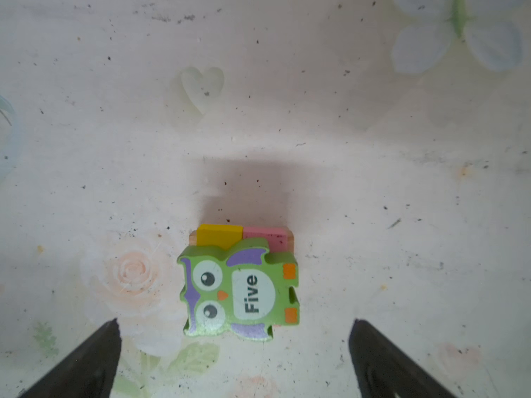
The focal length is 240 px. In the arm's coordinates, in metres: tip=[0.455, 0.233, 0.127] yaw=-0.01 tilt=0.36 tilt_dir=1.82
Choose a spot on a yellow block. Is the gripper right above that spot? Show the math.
Yellow block: pixel (222, 236)
Spot straight below the gripper: (240, 283)
Offset right in the image ≈ -0.013 m
Offset up in the image ≈ 0.022 m
Image right, in the arm's axes = (cos(yaw), sin(yaw)) = (cos(-0.01), sin(-0.01)) = (1.000, -0.010)
Image up, in the arm's axes = (-sin(yaw), cos(yaw)) = (0.010, 1.000)
Move = offset right × image right + offset up × image up = -0.013 × (1.000, -0.010) + 0.022 × (0.010, 1.000) = (-0.013, 0.022) m
New position = tip + move = (0.455, 0.233) + (-0.013, 0.022) = (0.442, 0.255) m
Distance to move = √((-0.013)² + 0.022²) = 0.026 m
Lined up (within 0.02 m)? 0.026 ≥ 0.02, so no
